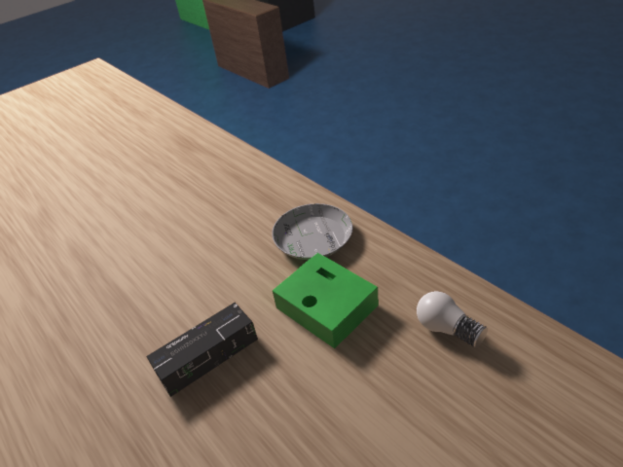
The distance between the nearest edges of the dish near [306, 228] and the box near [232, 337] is 103 mm.
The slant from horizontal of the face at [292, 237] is 0 degrees.
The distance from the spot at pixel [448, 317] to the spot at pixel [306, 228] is 251 mm.
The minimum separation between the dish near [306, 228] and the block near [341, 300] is 8 mm.
